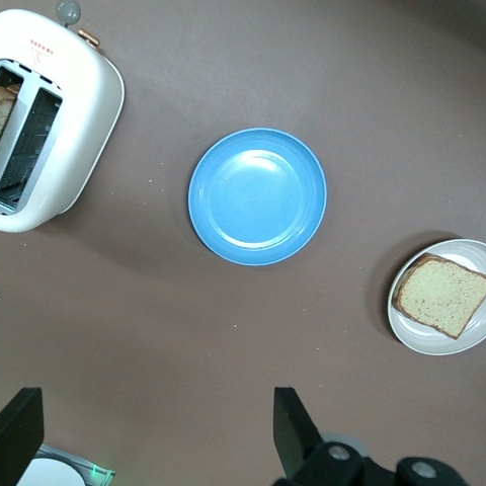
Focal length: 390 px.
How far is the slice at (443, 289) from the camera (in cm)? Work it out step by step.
True size ~ 10.9 cm
Edge pixels: (427, 326), (456, 263)
Apparent size = sqrt((456 - 427)**2 + (326 - 263)**2) = 69 px
Distance from the camera = focal length * true size / apparent size = 390 * 10.9 / 69 = 61.6 cm
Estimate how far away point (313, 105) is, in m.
0.551
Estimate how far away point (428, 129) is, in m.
0.564
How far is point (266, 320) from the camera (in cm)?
64.1
